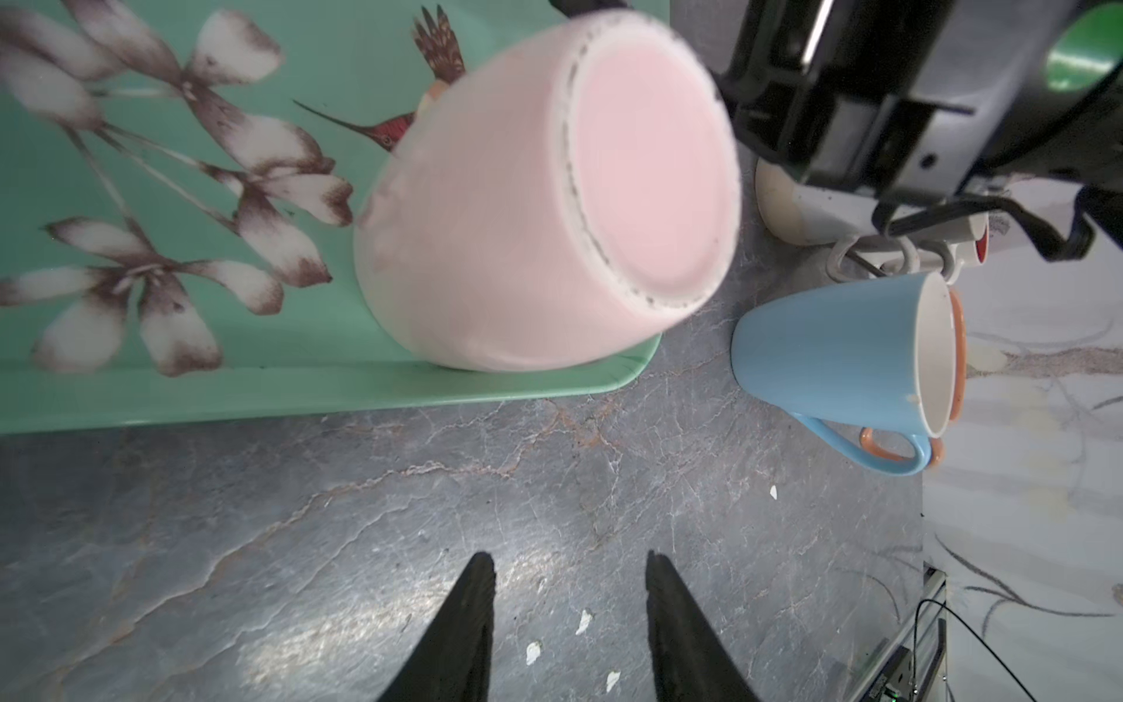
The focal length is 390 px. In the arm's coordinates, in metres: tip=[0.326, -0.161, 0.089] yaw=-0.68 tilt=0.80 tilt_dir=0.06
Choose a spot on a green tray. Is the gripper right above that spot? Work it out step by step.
Green tray: pixel (306, 357)
Spot straight below the gripper: (571, 573)
Gap right in the image ≈ -0.049 m
Gap up in the image ≈ 0.049 m
Image right, in the arm's axes = (cos(yaw), sin(yaw)) = (cos(-0.68), sin(-0.68)) = (0.778, -0.629)
Image up, in the arm's axes = (-sin(yaw), cos(yaw)) = (0.629, 0.778)
Move = gap right · image right + gap up · image up = -0.049 · (0.778, -0.629) + 0.049 · (0.629, 0.778) = (-0.007, 0.069) m
Target = tip + move = (0.326, -0.161) + (-0.007, 0.069) = (0.319, -0.092) m
Distance to move = √((-0.007)² + 0.069²) = 0.069 m
Lined up (within 0.02 m)? 0.069 ≥ 0.02, so no
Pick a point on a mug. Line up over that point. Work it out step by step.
Mug: pixel (848, 354)
Spot straight below the gripper: (571, 573)
Gap right in the image ≈ 0.182 m
Gap up in the image ≈ 0.052 m
Image right, in the arm's axes = (cos(yaw), sin(yaw)) = (cos(-0.68), sin(-0.68)) = (0.778, -0.629)
Image up, in the arm's axes = (-sin(yaw), cos(yaw)) = (0.629, 0.778)
Move = gap right · image right + gap up · image up = 0.182 · (0.778, -0.629) + 0.052 · (0.629, 0.778) = (0.174, -0.074) m
Target = tip + move = (0.326, -0.161) + (0.174, -0.074) = (0.500, -0.235) m
Distance to move = √(0.174² + (-0.074)²) = 0.189 m
Lined up before moving (within 0.02 m)? 0.189 ≥ 0.02, so no
